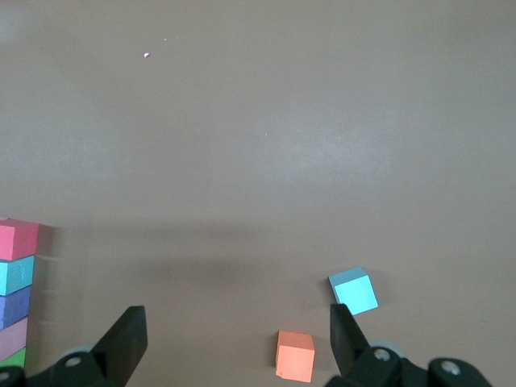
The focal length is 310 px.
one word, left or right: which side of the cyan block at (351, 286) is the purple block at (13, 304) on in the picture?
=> left
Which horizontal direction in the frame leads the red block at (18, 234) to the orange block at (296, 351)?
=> right
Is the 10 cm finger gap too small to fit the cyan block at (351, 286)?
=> nope
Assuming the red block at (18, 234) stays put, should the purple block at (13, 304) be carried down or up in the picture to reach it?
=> up
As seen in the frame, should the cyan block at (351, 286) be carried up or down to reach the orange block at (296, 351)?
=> down
